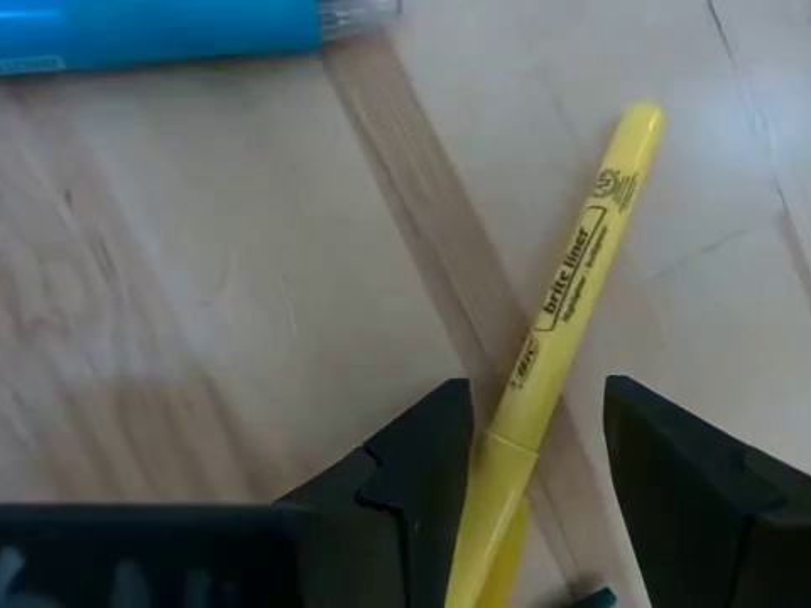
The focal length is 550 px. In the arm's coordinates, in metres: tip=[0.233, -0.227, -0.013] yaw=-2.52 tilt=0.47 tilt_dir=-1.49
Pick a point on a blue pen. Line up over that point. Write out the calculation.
Blue pen: pixel (146, 26)
Going straight down, the gripper lands at: (539, 404)
Error right in the image ≈ -0.069 m
Error up in the image ≈ 0.062 m
Image right, in the arm's axes = (cos(yaw), sin(yaw)) = (cos(-2.52), sin(-2.52)) = (-0.813, -0.582)
Image up, in the arm's axes = (-sin(yaw), cos(yaw)) = (0.582, -0.813)
Move = error right · image right + error up · image up = -0.069 · (-0.813, -0.582) + 0.062 · (0.582, -0.813) = (0.092, -0.010) m
New position = tip + move = (0.233, -0.227) + (0.092, -0.010) = (0.325, -0.237) m
Length of the move = √(0.092² + (-0.010)²) = 0.093 m
Lined up already (within 0.02 m)? 0.093 ≥ 0.02, so no
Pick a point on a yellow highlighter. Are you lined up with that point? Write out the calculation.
Yellow highlighter: pixel (573, 277)
Going straight down, the gripper lands at: (539, 404)
Error right in the image ≈ 0.002 m
Error up in the image ≈ 0.024 m
Image right, in the arm's axes = (cos(yaw), sin(yaw)) = (cos(-2.52), sin(-2.52)) = (-0.813, -0.582)
Image up, in the arm's axes = (-sin(yaw), cos(yaw)) = (0.582, -0.813)
Move = error right · image right + error up · image up = 0.002 · (-0.813, -0.582) + 0.024 · (0.582, -0.813) = (0.012, -0.021) m
New position = tip + move = (0.233, -0.227) + (0.012, -0.021) = (0.245, -0.248) m
Length of the move = √(0.012² + (-0.021)²) = 0.024 m
Lined up (within 0.02 m)? 0.024 ≥ 0.02, so no
